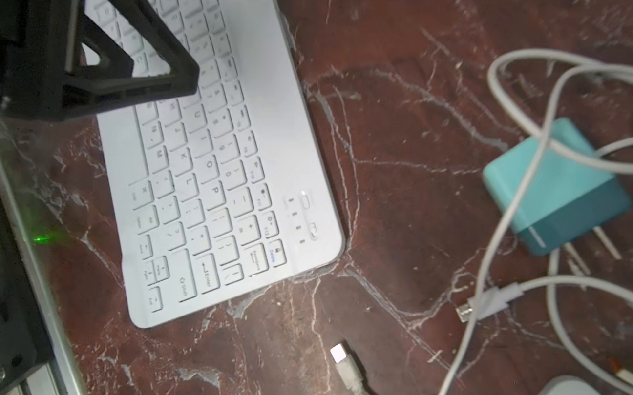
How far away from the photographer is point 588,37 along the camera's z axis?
16.1cm

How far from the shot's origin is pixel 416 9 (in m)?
0.195

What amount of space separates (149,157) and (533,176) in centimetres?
23.0

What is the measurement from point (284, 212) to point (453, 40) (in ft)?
0.431

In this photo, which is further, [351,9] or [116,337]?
[116,337]

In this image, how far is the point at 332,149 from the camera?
19.9 cm

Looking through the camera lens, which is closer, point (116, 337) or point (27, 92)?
point (27, 92)

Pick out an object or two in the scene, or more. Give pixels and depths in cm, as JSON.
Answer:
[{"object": "teal charger", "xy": [553, 186], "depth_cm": 13.2}, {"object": "white keyboard", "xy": [219, 152], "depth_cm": 21.9}]

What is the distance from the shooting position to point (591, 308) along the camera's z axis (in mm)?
142

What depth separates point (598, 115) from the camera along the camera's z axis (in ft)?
0.506

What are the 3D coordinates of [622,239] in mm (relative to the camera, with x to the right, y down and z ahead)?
(146, 19, 142)

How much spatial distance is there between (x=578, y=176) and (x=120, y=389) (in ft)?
0.942

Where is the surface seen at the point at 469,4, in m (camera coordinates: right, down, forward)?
(0.086, -0.100, 0.185)

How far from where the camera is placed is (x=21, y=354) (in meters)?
0.243

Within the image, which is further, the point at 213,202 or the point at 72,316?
the point at 72,316

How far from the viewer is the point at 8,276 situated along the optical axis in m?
0.259

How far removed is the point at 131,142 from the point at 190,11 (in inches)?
3.64

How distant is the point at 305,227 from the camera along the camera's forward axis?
0.190 m
